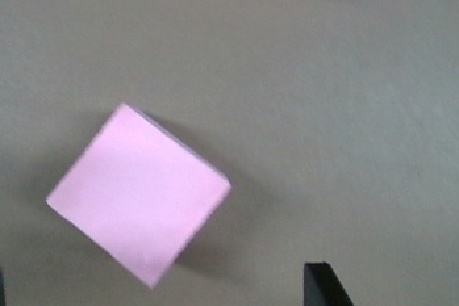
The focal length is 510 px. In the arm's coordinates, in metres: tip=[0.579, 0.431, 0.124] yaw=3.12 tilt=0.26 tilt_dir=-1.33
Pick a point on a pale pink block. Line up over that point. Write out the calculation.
Pale pink block: pixel (140, 193)
Where the gripper would land: (173, 238)
Gap right in the image ≈ -0.014 m
Gap up in the image ≈ 0.021 m
Image right, in the arm's axes = (cos(yaw), sin(yaw)) = (cos(3.12), sin(3.12)) = (-1.000, 0.022)
Image up, in the arm's axes = (-sin(yaw), cos(yaw)) = (-0.022, -1.000)
Move = gap right × image right + gap up × image up = -0.014 × (-1.000, 0.022) + 0.021 × (-0.022, -1.000) = (0.014, -0.021) m
Goal = tip + move = (0.579, 0.431) + (0.014, -0.021) = (0.593, 0.410) m
Distance to move = √(0.014² + (-0.021)²) = 0.025 m
Lined up already (within 0.02 m)? 0.025 ≥ 0.02, so no
